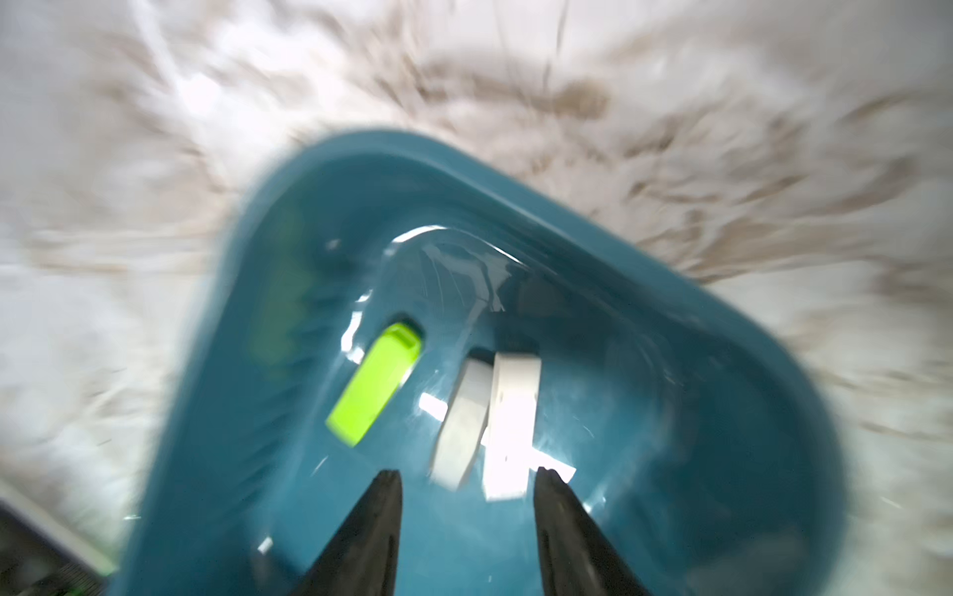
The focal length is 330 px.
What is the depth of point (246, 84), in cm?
15.6
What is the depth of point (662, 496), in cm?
12.3
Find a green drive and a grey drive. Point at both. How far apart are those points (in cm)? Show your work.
Green drive: pixel (374, 385), depth ≈ 14.9 cm
Grey drive: pixel (461, 418), depth ≈ 14.4 cm
Gap in the image plane ≈ 4.1 cm
Depth gap = 14.9 - 14.4 = 0.5 cm
Straight-line distance = √(gap in the image plane² + depth gap²) = √(4.1² + 0.5²) = 4.1 cm
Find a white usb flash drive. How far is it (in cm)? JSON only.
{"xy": [511, 427], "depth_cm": 13.7}
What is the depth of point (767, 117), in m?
0.115
